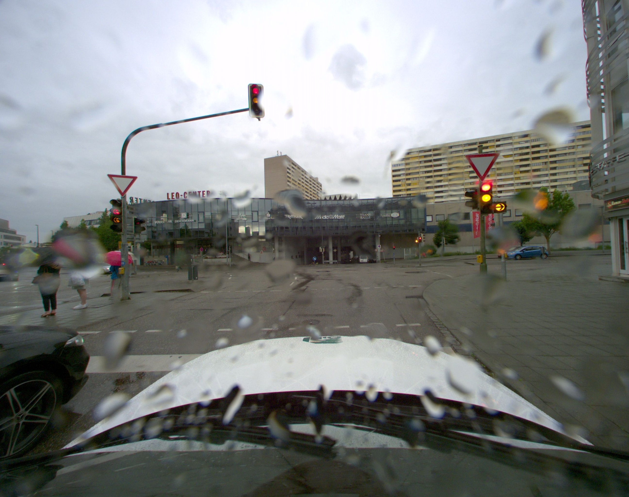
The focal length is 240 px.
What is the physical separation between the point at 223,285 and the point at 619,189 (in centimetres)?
1646

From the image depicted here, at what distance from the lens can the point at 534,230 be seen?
35.3m

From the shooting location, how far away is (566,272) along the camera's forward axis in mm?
11466

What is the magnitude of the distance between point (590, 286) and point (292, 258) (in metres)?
48.1

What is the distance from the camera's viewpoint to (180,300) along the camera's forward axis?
7.85 metres

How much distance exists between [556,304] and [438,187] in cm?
393

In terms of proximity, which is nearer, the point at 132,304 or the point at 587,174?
the point at 132,304

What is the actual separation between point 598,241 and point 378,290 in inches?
1708

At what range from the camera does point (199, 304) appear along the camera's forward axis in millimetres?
7095

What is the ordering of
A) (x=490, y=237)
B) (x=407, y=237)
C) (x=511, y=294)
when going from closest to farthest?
(x=511, y=294) → (x=490, y=237) → (x=407, y=237)

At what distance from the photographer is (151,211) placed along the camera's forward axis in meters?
8.41

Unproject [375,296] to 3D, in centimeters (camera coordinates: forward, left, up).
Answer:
(755, -181, -157)

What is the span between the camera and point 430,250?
45075 millimetres

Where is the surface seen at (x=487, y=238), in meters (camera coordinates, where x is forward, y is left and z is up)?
(43.09, -30.92, 1.53)

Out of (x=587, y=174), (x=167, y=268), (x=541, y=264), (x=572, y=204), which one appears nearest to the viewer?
(x=587, y=174)

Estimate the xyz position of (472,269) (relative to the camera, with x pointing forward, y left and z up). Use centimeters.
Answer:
(1621, -1055, -151)

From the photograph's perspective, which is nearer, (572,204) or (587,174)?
(587,174)

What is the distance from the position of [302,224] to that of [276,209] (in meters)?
5.79

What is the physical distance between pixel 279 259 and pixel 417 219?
93.6 ft

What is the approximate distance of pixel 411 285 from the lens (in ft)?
31.3

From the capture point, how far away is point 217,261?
42549 mm

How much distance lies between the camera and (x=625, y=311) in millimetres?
4774

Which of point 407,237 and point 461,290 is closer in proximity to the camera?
point 461,290
